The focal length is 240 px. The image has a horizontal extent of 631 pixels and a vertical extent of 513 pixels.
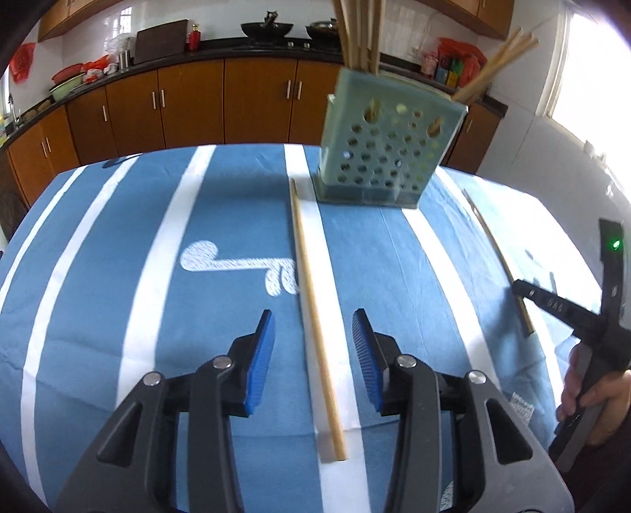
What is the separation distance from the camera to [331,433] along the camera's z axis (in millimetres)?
112

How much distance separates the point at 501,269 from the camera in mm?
228

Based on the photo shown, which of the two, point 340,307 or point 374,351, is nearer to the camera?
point 374,351

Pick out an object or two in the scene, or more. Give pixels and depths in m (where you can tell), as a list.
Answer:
- pale green perforated utensil holder (378, 157): 0.212 m
- table run brown kitchen cabinets (189, 106): 0.974 m
- blue striped tablecloth (118, 257): 0.164 m
- bright window (592, 71)

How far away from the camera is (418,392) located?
0.060 m

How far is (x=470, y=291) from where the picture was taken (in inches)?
7.80

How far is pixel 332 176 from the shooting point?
0.228 meters

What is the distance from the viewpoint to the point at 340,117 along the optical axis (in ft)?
0.583

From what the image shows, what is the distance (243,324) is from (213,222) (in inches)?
4.15

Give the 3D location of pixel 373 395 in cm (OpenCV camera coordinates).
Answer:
(2.0, 4.7, 7.2)

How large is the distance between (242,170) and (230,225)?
99 millimetres

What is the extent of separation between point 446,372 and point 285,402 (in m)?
0.115

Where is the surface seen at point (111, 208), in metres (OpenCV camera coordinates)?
(-0.232, -0.056, 0.200)

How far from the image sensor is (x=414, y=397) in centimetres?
5.8

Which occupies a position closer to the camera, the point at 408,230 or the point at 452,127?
the point at 452,127

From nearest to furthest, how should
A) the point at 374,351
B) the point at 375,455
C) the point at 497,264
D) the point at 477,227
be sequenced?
1. the point at 374,351
2. the point at 375,455
3. the point at 497,264
4. the point at 477,227

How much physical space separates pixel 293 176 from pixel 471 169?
74.88 inches

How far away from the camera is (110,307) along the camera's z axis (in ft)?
0.438
